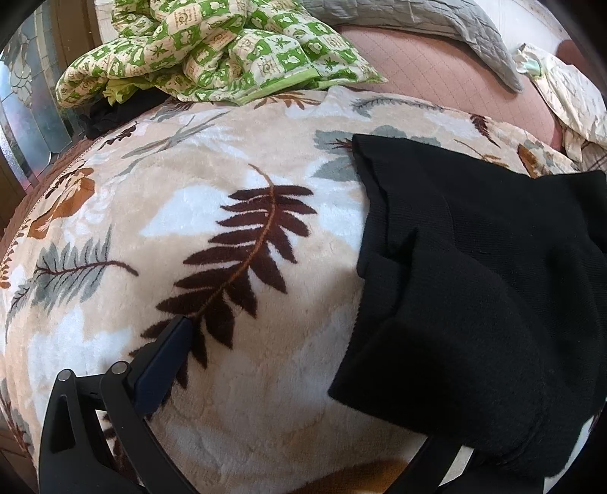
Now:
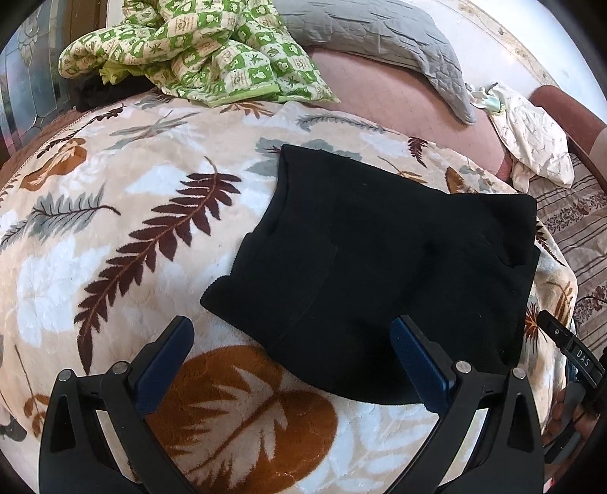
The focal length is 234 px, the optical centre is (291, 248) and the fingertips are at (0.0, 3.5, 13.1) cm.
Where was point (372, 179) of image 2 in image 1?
[465, 171]
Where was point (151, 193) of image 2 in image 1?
[179, 235]
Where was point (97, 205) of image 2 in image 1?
[105, 259]
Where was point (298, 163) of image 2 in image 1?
[382, 159]
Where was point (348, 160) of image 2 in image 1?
[431, 147]
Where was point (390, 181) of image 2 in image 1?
[480, 169]
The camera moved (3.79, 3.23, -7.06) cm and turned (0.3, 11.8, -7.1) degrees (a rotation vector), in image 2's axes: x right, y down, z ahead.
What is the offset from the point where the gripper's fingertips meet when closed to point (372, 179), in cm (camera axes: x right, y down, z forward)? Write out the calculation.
In image 1: (465, 171)
Lens distortion: too large to triangulate
Estimated depth ~ 25.6 cm
Right of the camera ~ 9.5 cm
Down from the camera ~ -8.0 cm
From the fingertips = (right, down, depth) - fingertips = (9.5, -8.0, 25.6) - (0.0, 3.5, 13.1) = (9.5, -11.5, 12.5) cm
Is that point where the fingertips would close? no
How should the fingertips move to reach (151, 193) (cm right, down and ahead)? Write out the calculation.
In image 1: (179, 235)
Lens distortion: too large to triangulate
Estimated depth ~ 18.6 cm
Right of the camera ~ -13.1 cm
Down from the camera ~ -5.1 cm
From the fingertips = (right, down, depth) - fingertips = (-13.1, -5.1, 18.6) - (0.0, 3.5, 13.1) = (-13.1, -8.6, 5.5) cm
Is that point where the fingertips would close? no
